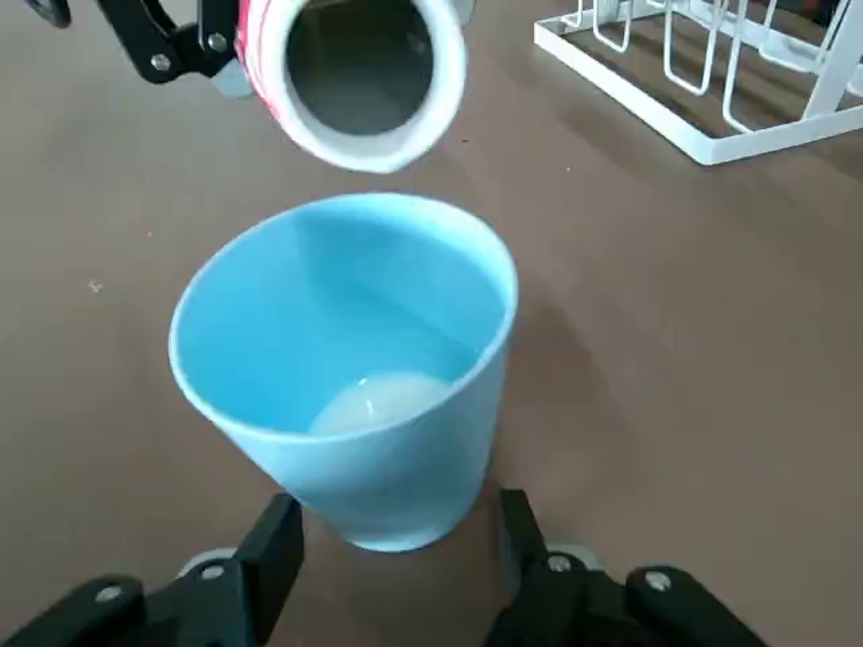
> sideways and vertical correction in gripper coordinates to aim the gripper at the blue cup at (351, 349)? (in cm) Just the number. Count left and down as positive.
1.7, -4.6
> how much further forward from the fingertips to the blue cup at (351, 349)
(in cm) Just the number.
1.5
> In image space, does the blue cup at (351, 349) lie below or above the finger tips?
above
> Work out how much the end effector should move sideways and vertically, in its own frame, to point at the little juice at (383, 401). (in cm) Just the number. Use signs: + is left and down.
0.8, -2.8
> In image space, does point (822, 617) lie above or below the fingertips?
below
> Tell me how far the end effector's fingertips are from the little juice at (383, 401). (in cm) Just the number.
3.4
